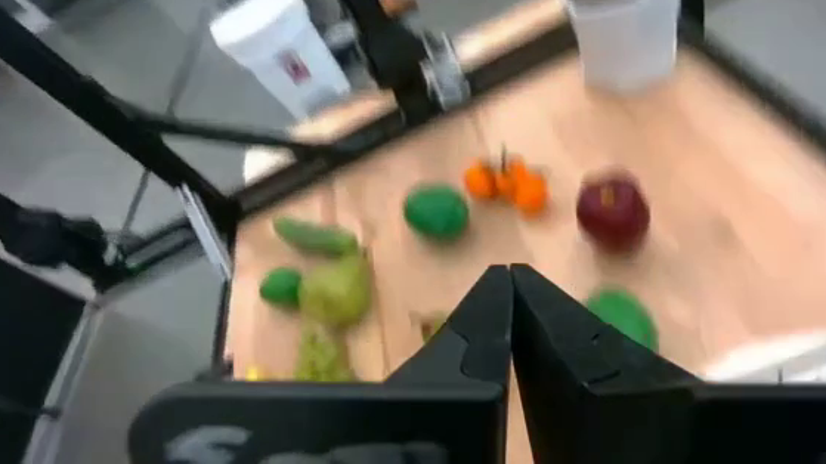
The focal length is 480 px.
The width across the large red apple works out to 61 mm.
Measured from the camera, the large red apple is 436 mm away.
